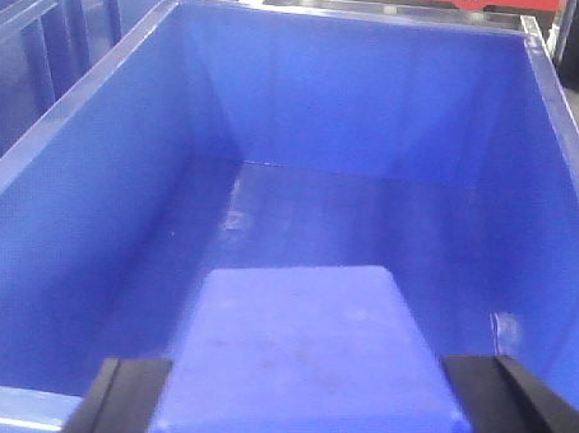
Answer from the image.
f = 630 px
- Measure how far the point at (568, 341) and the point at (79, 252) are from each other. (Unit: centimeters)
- 32.2 cm
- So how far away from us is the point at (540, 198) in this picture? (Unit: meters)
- 0.443 m
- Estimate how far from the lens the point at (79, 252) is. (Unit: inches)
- 17.7 in
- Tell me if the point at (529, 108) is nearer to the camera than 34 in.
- yes
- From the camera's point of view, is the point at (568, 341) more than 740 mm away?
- no
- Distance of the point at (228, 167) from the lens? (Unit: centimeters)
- 67.9 cm
